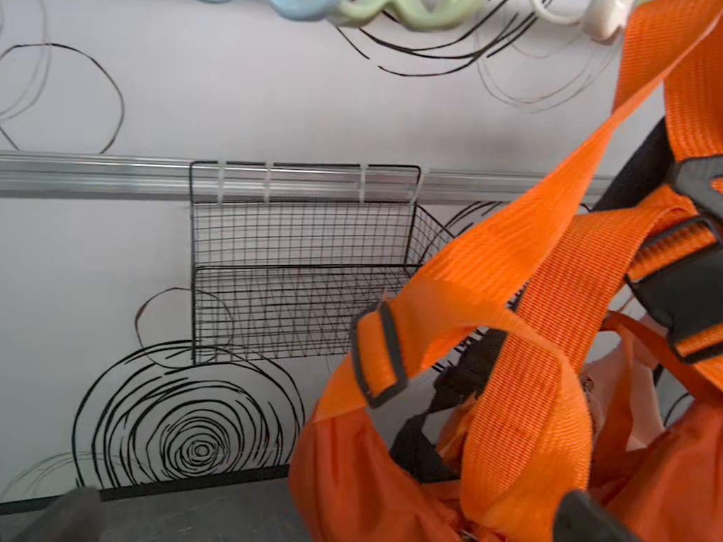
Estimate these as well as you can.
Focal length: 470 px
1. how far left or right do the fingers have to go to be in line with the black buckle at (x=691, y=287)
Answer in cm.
right by 17.2
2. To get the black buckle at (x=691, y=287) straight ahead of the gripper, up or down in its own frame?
down
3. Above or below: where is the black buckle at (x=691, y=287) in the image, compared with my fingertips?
above
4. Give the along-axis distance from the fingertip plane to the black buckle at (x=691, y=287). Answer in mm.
125
